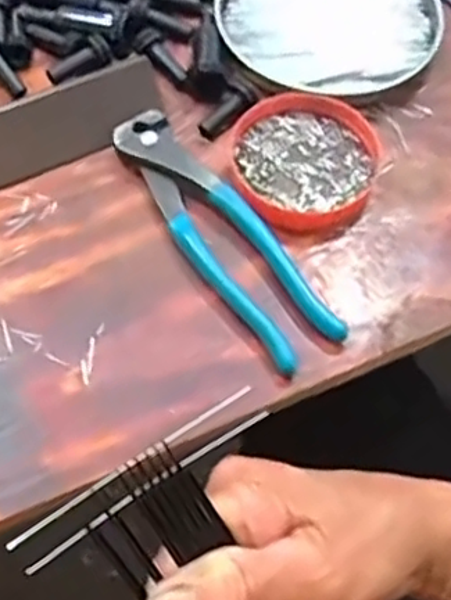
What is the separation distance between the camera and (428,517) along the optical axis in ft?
0.989

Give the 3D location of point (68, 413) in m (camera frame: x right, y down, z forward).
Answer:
(-0.073, 0.053, 0.373)

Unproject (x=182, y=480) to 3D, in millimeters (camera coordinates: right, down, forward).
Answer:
(-15, 64, 283)

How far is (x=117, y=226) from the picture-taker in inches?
16.62

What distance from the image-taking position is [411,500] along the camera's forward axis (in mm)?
303

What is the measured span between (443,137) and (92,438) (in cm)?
26.2

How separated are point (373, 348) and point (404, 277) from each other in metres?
0.047

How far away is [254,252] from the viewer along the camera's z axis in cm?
41.4

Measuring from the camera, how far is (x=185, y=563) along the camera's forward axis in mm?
286

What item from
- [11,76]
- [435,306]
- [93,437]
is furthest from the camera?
[11,76]

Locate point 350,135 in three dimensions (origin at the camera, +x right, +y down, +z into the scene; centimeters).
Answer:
(7.0, -9.3, 45.3)

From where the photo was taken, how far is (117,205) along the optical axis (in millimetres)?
430

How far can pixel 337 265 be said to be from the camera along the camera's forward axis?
417mm

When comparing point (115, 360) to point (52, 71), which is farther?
point (52, 71)

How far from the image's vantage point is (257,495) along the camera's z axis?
29.2cm

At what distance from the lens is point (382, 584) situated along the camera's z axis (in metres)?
0.282

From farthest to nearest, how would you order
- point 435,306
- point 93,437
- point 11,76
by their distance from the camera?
point 11,76 → point 435,306 → point 93,437

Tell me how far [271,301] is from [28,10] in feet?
0.802

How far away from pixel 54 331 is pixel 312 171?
0.165m

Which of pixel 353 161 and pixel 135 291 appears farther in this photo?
pixel 353 161

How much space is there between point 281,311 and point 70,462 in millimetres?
126

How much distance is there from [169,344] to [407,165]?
0.174 m
